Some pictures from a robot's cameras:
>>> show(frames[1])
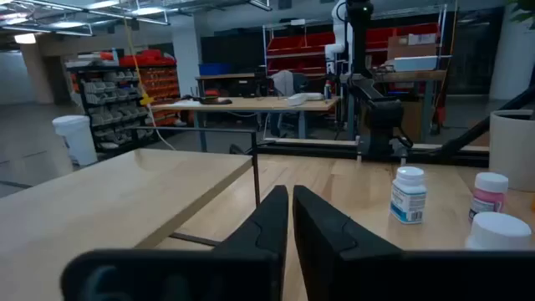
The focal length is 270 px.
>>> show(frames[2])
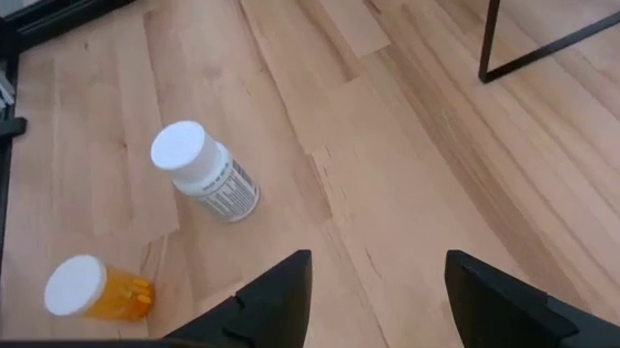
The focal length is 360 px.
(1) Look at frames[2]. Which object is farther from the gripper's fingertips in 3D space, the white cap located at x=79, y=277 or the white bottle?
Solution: The white cap.
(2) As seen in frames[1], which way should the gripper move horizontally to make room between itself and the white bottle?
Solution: Left.
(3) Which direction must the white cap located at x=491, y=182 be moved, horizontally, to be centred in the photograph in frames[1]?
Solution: Left.
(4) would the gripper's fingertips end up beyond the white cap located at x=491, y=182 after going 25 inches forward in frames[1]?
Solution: Yes.
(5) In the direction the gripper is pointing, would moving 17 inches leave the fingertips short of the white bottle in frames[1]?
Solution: No.
